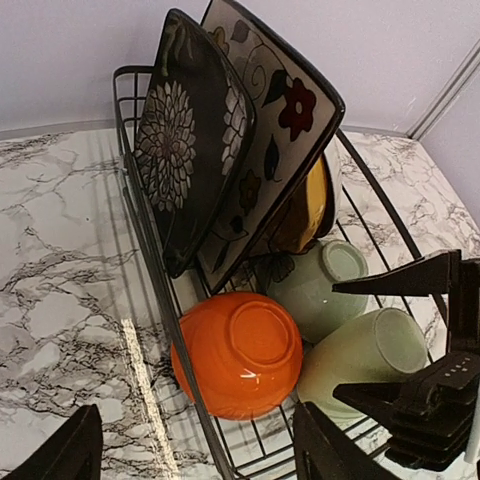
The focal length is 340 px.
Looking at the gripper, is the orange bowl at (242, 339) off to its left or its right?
right
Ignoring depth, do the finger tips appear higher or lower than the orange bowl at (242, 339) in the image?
lower
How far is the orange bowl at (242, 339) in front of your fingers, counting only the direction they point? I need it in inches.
5.1
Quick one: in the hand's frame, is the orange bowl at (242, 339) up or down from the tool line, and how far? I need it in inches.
down by 2.9
